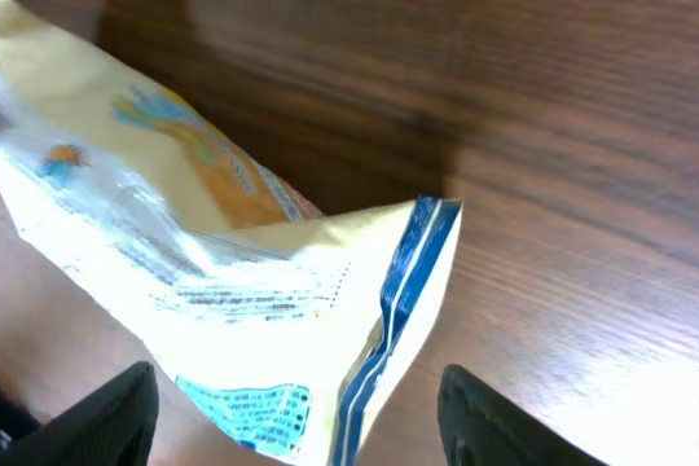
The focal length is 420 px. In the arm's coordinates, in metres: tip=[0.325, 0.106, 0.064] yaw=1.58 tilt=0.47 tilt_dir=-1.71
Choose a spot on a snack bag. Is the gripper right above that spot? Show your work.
Snack bag: pixel (266, 273)
Going straight down, the gripper lands at: (386, 261)
Error right in the picture: about -0.022 m
Error up in the picture: about 0.012 m (measured in the arm's xy plane; from this camera angle, the point appears below the landing spot)
Picture right, in the arm's axes = (cos(yaw), sin(yaw)) = (cos(1.58), sin(1.58)) = (-0.009, 1.000)
Picture up, in the arm's axes = (-sin(yaw), cos(yaw)) = (-1.000, -0.009)
Move = error right * picture right + error up * picture up = -0.022 * (-0.009, 1.000) + 0.012 * (-1.000, -0.009) = (-0.012, -0.022) m
New position = tip + move = (0.325, 0.106) + (-0.012, -0.022) = (0.313, 0.084) m
Distance to move = sqrt((-0.012)^2 + (-0.022)^2) = 0.025 m
Lined up (within 0.02 m)? 0.025 >= 0.02, so no
